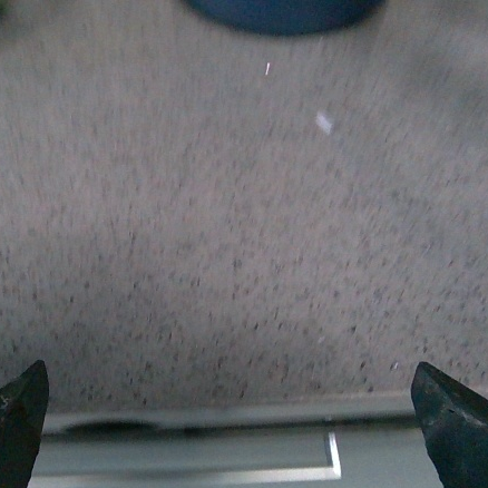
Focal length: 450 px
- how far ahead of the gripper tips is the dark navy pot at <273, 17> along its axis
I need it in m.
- 0.232 m
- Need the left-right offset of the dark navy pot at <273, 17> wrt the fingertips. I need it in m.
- right: 0.046 m
